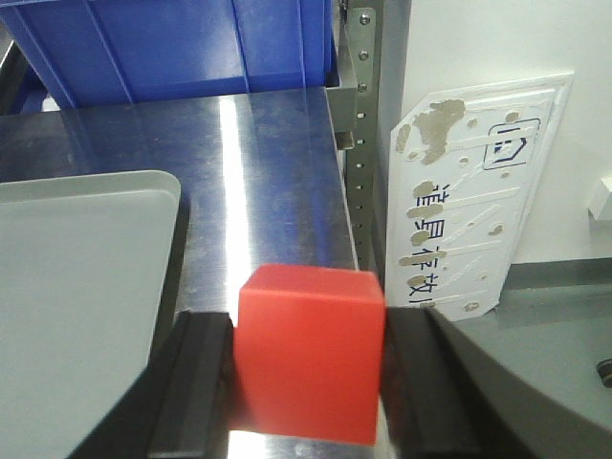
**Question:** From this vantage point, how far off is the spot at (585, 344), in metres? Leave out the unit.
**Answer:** 1.156

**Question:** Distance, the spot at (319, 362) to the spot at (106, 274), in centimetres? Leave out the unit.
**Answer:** 29.2

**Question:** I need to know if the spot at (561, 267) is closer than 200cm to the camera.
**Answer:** Yes

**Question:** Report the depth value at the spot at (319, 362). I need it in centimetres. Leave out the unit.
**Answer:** 9.7

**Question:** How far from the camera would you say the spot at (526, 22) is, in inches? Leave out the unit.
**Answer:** 27.7

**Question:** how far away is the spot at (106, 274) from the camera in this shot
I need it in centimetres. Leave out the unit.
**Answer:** 34.8

